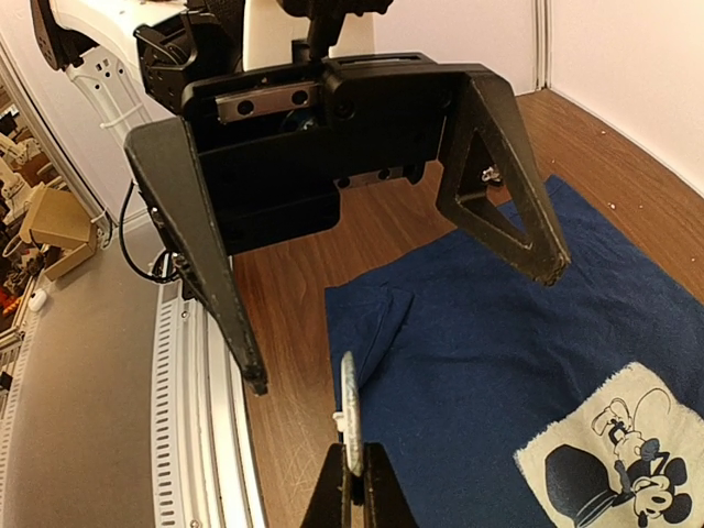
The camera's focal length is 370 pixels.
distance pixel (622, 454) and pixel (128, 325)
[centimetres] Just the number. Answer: 63.0
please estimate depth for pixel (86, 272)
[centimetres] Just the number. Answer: 60.5
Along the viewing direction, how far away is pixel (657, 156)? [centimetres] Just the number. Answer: 47.8
